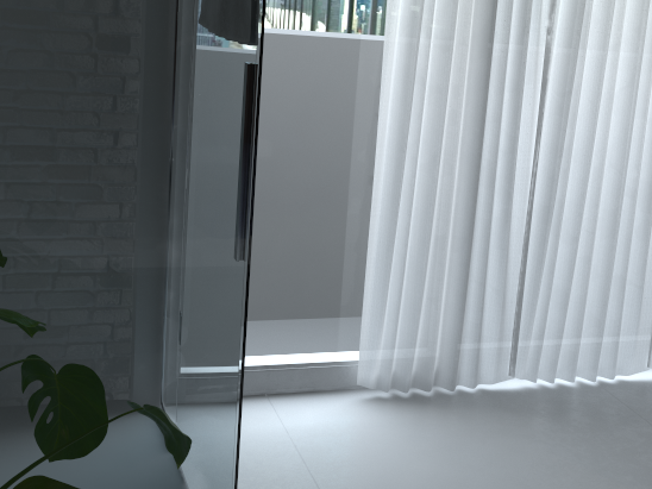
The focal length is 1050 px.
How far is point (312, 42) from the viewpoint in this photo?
3533 millimetres

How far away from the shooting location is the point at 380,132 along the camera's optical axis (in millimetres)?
3541

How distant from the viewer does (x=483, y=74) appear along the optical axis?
3.56 meters

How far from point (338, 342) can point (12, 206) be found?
1856mm

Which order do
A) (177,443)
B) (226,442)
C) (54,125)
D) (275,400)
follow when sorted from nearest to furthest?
(177,443) → (54,125) → (226,442) → (275,400)

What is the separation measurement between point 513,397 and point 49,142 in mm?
2246

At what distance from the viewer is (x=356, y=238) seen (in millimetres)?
3764

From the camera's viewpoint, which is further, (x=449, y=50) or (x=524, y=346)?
(x=524, y=346)

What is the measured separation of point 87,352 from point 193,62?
655 mm

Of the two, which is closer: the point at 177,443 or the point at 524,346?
the point at 177,443

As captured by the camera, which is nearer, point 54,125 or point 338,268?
point 54,125

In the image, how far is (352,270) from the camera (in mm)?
3795

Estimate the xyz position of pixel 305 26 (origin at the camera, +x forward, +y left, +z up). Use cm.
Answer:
(351, 7, 73)

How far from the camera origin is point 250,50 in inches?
87.4

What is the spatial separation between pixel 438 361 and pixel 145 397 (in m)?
1.72

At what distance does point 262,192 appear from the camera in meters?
3.62

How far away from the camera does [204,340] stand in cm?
236

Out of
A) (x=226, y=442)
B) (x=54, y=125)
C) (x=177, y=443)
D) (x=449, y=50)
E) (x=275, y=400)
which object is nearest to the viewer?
(x=177, y=443)

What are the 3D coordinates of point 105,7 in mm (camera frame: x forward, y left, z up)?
(2120, 435, 470)

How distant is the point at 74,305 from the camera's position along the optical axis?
226 centimetres

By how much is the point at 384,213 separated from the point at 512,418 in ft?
2.79

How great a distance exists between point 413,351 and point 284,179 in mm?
774

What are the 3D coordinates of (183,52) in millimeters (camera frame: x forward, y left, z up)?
(2184, 290, 394)
